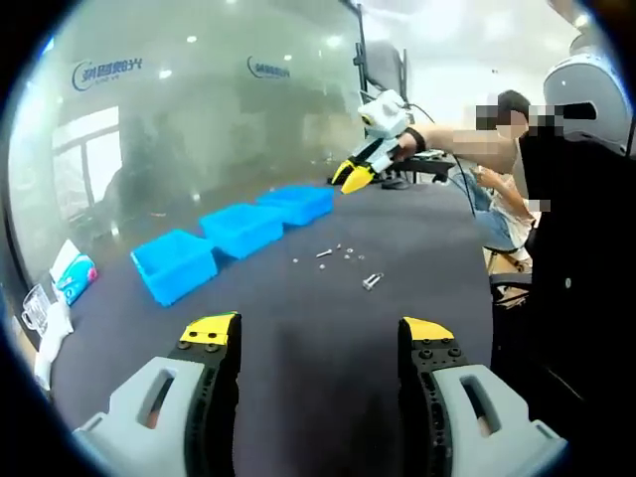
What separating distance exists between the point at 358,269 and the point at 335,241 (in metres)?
0.093

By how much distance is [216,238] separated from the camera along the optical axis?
1.166ft

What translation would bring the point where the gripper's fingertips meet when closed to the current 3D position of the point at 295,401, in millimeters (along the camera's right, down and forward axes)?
(-19, 78, -5)

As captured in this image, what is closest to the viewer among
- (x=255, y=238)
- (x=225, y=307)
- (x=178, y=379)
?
(x=178, y=379)

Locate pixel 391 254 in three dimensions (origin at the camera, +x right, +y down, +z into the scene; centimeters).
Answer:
(10.1, 3.6, 30.6)

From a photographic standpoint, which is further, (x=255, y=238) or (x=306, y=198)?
(x=306, y=198)

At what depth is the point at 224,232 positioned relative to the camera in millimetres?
319

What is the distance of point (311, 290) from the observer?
248 millimetres

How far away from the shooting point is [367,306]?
0.213 metres

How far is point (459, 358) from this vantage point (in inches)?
2.35

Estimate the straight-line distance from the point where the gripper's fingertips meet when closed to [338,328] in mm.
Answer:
80

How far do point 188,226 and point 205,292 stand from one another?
1.270 feet

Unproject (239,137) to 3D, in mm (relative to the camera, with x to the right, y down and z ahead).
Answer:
(-289, -320, 634)

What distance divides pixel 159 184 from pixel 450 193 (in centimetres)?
88.9

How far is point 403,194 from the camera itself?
2.054ft

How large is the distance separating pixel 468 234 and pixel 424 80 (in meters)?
2.129

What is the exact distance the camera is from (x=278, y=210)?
0.396m

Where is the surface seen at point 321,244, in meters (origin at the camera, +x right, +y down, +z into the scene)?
(-0.005, 0.024, 0.359)

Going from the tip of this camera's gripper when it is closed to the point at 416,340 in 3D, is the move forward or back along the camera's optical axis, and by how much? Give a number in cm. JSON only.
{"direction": "back", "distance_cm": 4.6}

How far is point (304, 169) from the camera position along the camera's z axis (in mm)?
934

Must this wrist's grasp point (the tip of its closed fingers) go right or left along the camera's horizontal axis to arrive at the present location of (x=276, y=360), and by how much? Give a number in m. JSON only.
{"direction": "left", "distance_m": 0.039}

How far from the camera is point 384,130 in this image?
31.9cm

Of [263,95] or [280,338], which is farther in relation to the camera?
[263,95]

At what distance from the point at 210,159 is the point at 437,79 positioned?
2.226 metres

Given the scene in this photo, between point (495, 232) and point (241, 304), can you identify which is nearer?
point (241, 304)

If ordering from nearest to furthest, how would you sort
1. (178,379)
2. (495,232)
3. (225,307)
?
(178,379), (225,307), (495,232)

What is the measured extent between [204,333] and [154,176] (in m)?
0.563
